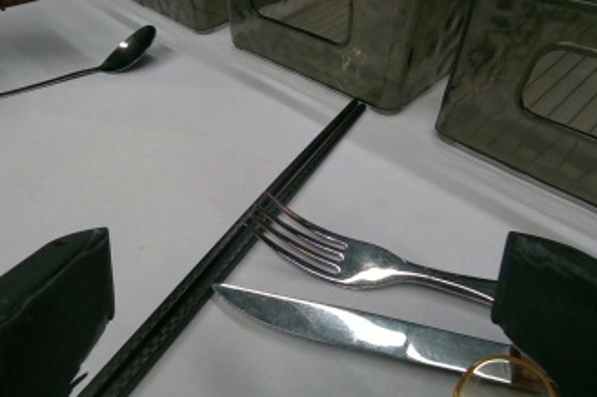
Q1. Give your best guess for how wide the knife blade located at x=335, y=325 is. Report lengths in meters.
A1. About 0.013 meters.

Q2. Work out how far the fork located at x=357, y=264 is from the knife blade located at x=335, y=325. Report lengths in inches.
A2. Around 1.1 inches.

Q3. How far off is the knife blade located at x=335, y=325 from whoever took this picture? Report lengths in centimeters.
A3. Roughly 14.5 centimeters.

